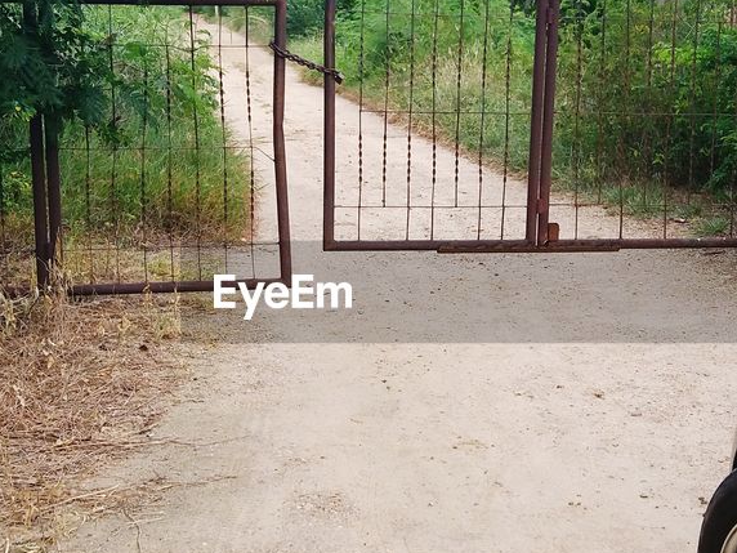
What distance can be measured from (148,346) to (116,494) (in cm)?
220

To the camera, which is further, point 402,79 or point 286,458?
point 402,79

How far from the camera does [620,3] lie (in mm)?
14258

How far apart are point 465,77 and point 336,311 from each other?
1062 cm

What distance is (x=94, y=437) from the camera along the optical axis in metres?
5.82

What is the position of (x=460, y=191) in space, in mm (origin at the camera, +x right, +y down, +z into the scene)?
(999, -918, 13300)

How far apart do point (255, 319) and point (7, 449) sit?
2.80 meters

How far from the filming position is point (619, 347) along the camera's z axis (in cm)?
752

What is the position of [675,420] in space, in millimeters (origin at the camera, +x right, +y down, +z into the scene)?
(1559, 732, 6173)

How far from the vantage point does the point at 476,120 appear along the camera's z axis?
1680 cm

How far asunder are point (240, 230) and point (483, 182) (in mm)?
4662

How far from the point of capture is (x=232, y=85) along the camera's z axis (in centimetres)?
2636

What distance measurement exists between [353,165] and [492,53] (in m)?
4.31

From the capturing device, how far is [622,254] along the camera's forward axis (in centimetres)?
1012

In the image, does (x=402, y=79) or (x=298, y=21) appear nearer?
(x=402, y=79)

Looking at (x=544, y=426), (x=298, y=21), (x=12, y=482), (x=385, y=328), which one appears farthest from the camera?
(x=298, y=21)

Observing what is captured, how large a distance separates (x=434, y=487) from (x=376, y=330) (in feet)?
8.85

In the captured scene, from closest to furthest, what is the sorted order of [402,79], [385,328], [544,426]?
1. [544,426]
2. [385,328]
3. [402,79]

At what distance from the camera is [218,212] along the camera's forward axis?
10778mm

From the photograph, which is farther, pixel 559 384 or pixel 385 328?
pixel 385 328

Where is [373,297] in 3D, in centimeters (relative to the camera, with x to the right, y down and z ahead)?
(4, 15, 886)

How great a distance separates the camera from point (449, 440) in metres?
5.94

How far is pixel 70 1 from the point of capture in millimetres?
6959
